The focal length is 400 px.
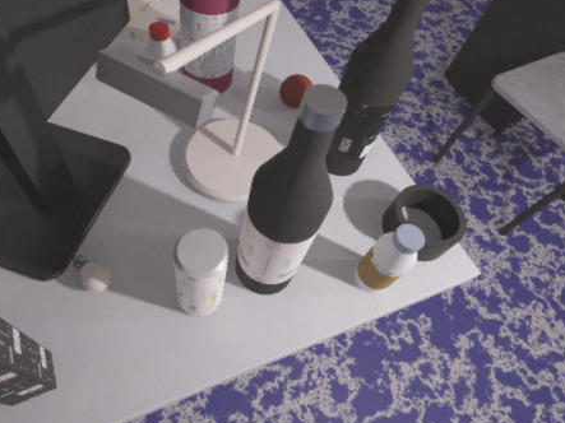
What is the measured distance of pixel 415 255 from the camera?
18.29 inches

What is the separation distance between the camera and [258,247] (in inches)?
16.10

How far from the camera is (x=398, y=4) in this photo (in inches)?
16.26

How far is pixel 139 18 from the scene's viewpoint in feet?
2.266

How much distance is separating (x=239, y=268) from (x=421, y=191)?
277mm

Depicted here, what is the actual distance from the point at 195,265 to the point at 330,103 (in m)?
0.196

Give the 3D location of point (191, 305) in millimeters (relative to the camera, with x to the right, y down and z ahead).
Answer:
(-101, 102, 444)

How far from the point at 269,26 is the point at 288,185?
226 millimetres

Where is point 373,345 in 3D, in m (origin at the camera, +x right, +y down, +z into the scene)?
(0.281, 0.426, 1.378)

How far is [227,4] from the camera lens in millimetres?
526

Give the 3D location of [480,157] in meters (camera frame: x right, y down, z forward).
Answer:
(0.866, -0.247, 1.886)

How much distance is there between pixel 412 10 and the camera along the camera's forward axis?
41.0 centimetres

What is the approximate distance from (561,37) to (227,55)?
1.560 metres

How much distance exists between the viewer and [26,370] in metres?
0.340

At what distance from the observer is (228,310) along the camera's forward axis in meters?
0.494

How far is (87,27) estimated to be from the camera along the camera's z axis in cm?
47.8
